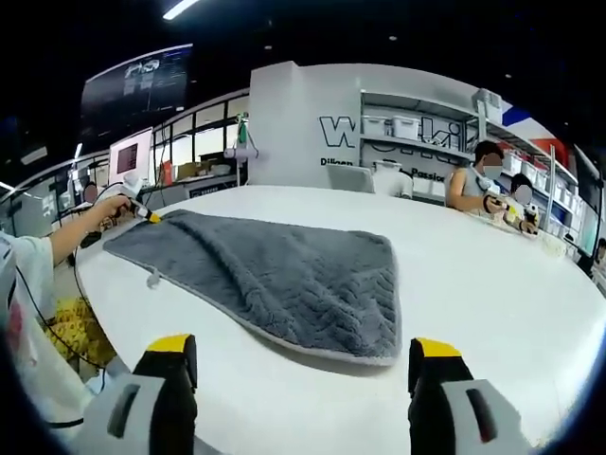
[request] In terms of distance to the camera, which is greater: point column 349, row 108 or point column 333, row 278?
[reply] point column 349, row 108
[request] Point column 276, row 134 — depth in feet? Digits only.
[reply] 8.4
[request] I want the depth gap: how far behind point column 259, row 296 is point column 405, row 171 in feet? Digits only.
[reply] 7.0
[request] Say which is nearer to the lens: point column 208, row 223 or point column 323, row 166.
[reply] point column 208, row 223
